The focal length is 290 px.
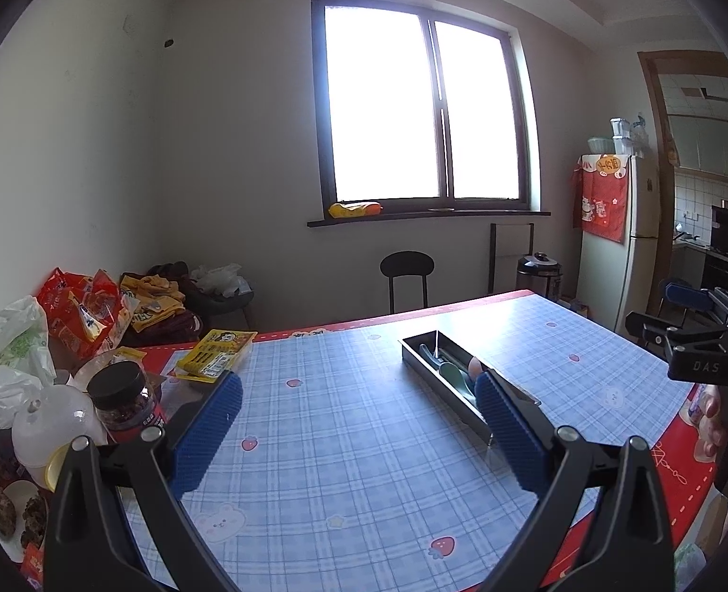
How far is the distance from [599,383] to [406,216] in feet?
3.926

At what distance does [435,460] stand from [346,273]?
1.181 metres

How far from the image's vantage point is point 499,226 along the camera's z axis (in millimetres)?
1592

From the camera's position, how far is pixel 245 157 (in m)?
1.174

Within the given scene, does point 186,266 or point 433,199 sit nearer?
point 186,266

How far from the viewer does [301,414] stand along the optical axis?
1.396 feet

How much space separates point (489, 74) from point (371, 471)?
2190 mm

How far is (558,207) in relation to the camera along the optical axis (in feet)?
5.420

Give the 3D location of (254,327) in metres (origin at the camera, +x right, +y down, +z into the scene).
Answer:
(-0.541, 0.154, 1.368)

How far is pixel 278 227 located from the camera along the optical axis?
51.40 inches

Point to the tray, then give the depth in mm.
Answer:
[423,364], 473 mm

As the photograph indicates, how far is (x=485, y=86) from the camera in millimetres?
1431

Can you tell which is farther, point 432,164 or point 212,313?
point 432,164

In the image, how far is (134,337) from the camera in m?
0.664

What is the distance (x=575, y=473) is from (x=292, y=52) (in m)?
1.658

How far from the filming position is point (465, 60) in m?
1.340

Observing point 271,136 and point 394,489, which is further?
point 271,136

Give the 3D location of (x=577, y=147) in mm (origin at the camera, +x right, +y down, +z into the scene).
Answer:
(1591, -1086, 1516)
